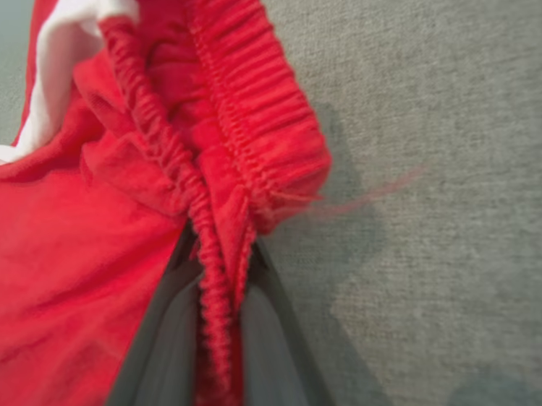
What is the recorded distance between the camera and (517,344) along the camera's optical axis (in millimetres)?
87

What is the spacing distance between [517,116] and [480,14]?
0.126 ft

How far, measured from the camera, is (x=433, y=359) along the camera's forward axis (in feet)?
0.299

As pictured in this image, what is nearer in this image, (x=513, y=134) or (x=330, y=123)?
(x=513, y=134)

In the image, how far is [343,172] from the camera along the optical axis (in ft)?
0.378

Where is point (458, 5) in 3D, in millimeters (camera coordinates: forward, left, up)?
(121, -60, 64)

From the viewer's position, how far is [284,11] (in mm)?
153

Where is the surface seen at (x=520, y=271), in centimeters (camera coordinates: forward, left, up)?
(9.1, -5.6, -1.5)

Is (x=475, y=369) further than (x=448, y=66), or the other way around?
(x=448, y=66)

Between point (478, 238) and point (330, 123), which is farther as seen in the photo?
point (330, 123)

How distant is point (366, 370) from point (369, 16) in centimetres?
11.7

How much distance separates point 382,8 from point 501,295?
101 mm

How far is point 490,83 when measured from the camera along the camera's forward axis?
10.8cm

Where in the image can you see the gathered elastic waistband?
(243, 123)

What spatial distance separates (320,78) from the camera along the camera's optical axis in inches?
5.17

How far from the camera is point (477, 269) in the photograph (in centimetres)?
9.4

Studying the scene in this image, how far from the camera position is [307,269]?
109 millimetres
